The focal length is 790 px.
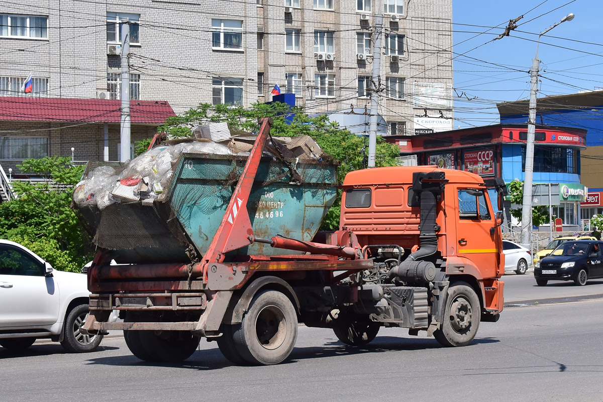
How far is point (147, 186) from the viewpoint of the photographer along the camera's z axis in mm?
9320

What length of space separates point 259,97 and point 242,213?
143 feet

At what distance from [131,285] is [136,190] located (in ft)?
4.12

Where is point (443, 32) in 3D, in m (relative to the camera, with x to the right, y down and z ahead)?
(11.02, -13.08, 61.28)

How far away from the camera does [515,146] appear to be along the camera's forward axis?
178 ft

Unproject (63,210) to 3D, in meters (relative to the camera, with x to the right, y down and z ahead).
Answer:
(-6.29, 0.25, 20.84)

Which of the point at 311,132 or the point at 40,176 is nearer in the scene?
the point at 40,176

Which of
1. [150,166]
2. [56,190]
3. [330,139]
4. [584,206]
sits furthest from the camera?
[584,206]

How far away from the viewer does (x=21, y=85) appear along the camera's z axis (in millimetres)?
36906

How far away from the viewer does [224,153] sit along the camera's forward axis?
9.68 metres

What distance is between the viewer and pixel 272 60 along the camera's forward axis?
53.6 metres

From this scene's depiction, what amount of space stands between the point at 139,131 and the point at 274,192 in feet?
95.1

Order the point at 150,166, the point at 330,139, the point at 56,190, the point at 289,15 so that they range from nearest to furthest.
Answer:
the point at 150,166, the point at 56,190, the point at 330,139, the point at 289,15

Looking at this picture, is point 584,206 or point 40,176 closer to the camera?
point 40,176

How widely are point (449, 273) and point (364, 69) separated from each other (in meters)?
46.7

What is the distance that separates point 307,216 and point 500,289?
3801 mm

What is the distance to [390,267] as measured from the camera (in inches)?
474

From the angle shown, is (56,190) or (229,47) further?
(229,47)

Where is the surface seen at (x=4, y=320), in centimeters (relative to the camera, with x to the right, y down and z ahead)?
(-408, 165, 1086)

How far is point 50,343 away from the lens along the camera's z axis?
535 inches

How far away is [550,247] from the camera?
120 ft

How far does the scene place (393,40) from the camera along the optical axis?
194ft

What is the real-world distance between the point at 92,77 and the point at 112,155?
3825 mm
